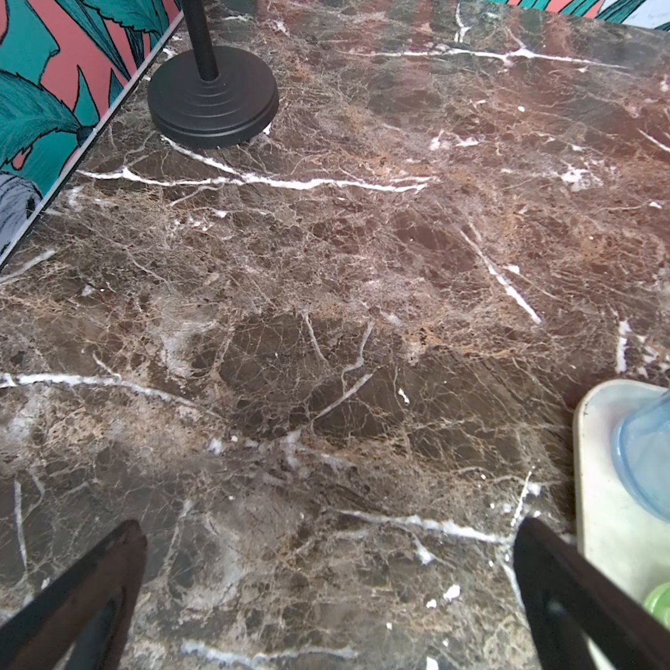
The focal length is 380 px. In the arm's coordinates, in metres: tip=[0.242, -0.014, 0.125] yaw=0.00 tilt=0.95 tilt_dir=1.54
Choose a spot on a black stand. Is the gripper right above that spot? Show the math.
Black stand: at (211, 94)
Going straight down, the gripper lands at: (313, 539)
Gap right in the picture ≈ -0.088 m
Gap up in the picture ≈ 0.313 m
Picture right, in the arm's axes = (cos(yaw), sin(yaw)) = (cos(0.00), sin(0.00)) = (1.000, 0.000)
Picture up, in the arm's axes = (-sin(yaw), cos(yaw)) = (0.000, 1.000)
Move = gap right · picture right + gap up · picture up = -0.088 · (1.000, 0.000) + 0.313 · (0.000, 1.000) = (-0.088, 0.313) m
New position = tip + move = (0.242, -0.014) + (-0.088, 0.313) = (0.154, 0.299) m
Distance to move = √((-0.088)² + 0.313²) = 0.325 m
Lined up (within 0.02 m)? 0.325 ≥ 0.02, so no
